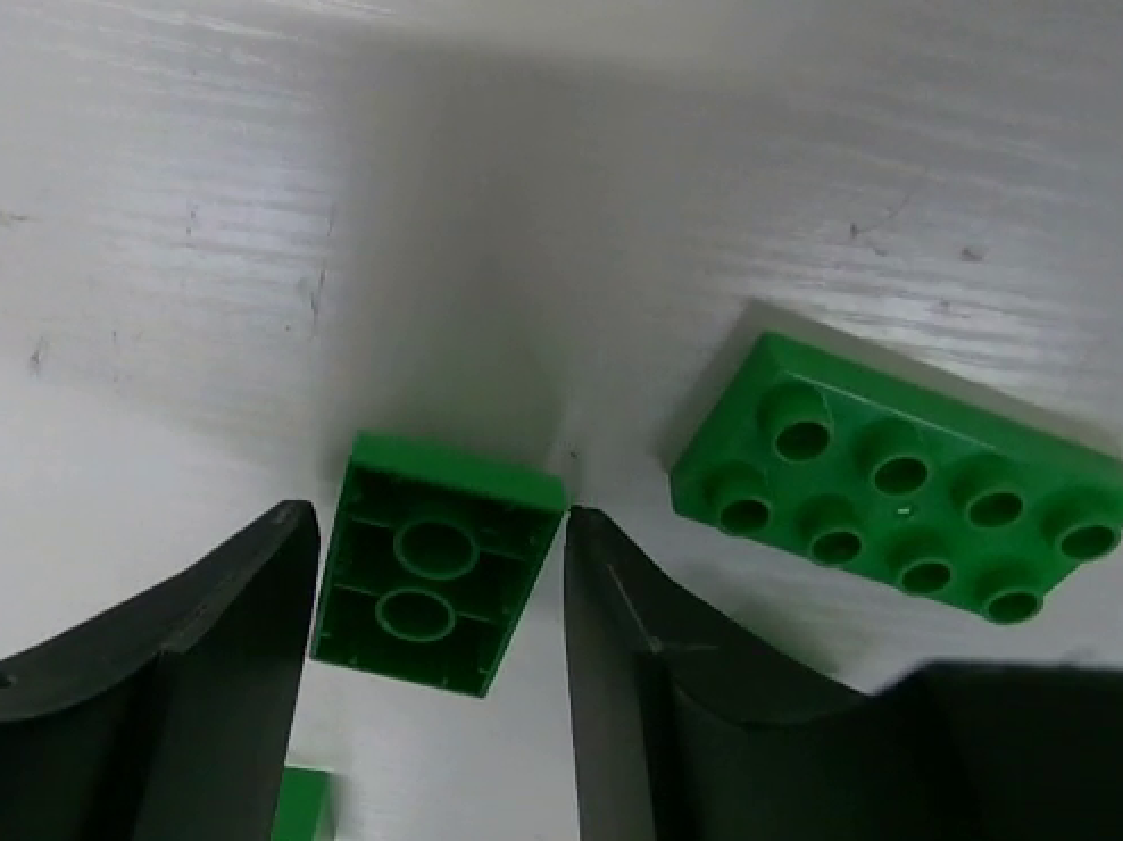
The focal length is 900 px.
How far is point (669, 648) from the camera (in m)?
0.086
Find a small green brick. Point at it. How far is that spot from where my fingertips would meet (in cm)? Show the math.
Where the fingertips would meet: at (425, 526), depth: about 14.9 cm
Small green brick: at (833, 462), depth: about 13.1 cm
Ahead = object depth - fingertip depth = 13.1 - 14.9 = -1.8 cm
Right of the fingertips: about 6.1 cm
Down from the fingertips: about -1.1 cm
Straight-line distance = sqrt(ahead^2 + right^2 + down^2) = sqrt((-1.8)^2 + 6.1^2 + (-1.1)^2) = 6.5 cm
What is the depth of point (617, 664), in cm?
8.8
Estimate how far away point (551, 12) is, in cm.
10.7
